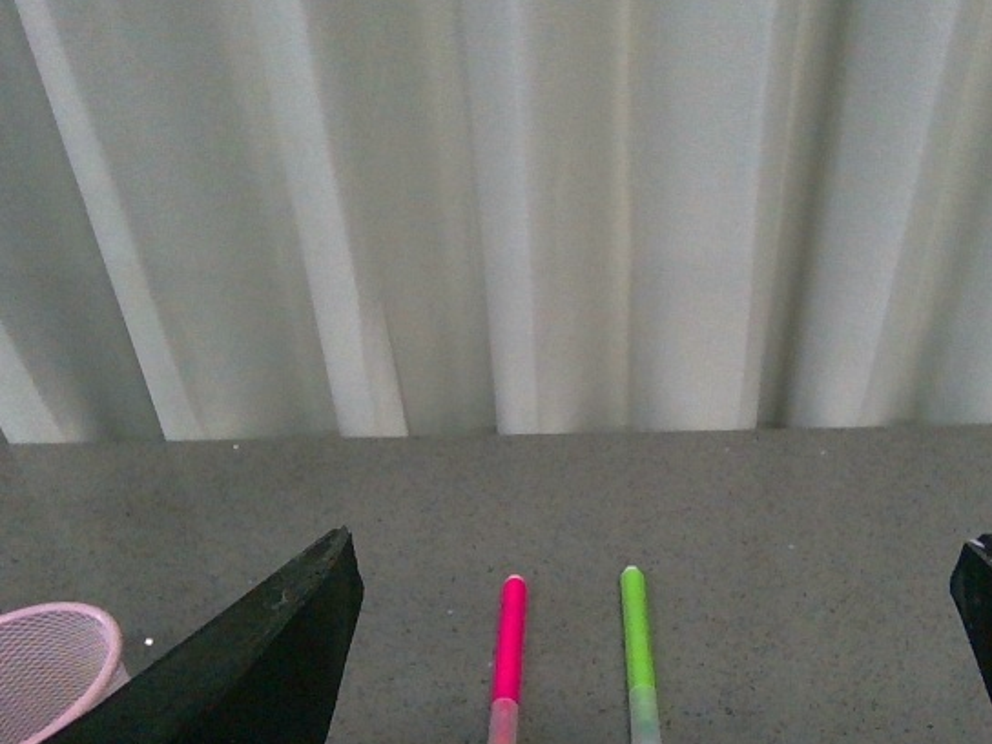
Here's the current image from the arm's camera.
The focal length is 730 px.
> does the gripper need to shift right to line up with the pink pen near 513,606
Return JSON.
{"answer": false}
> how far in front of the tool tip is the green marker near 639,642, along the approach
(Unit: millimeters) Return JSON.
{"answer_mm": 225}
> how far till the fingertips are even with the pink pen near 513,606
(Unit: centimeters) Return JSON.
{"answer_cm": 25.6}
